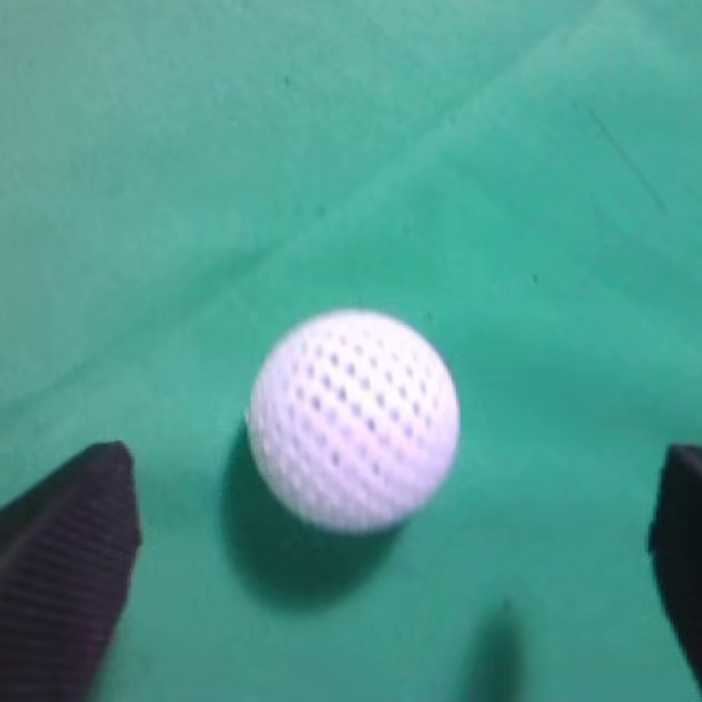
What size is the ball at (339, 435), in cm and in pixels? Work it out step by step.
True span ≈ 3.9 cm
Edges: (277, 498), (431, 344)
Apparent span = √((431 − 277)² + (498 − 344)²) = 218 px
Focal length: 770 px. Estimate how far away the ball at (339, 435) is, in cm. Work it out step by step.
Distance = focal length × true span / apparent span = 770 × 3.9 / 218 = 13.8 cm
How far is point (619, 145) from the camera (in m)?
0.18
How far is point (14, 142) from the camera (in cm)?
15.6
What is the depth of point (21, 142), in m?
0.16
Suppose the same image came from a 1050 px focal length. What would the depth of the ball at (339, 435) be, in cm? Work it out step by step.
Distance = focal length × true span / apparent span = 1050 × 3.9 / 218 = 18.8 cm
